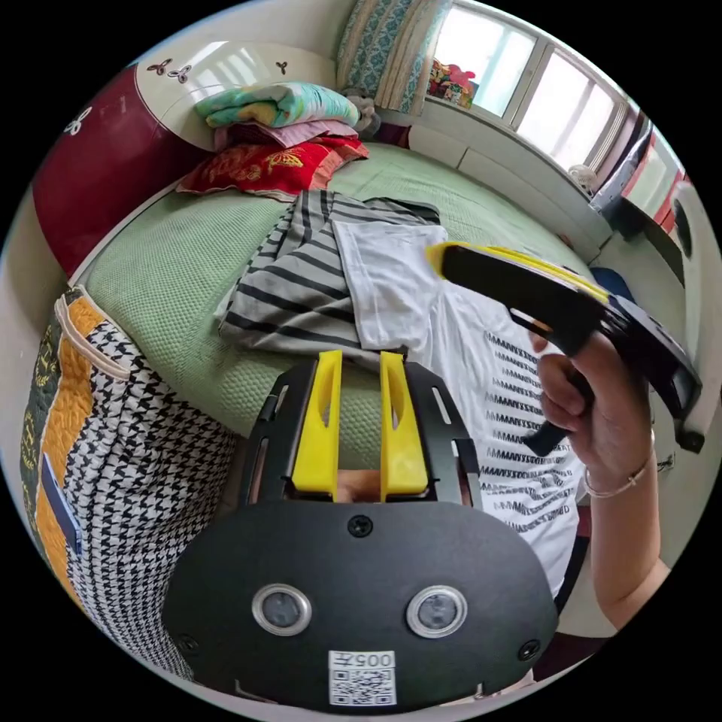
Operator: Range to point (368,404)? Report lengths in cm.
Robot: about 24.3cm
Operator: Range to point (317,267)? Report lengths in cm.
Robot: about 25.1cm
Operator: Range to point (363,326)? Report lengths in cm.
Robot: about 25.0cm
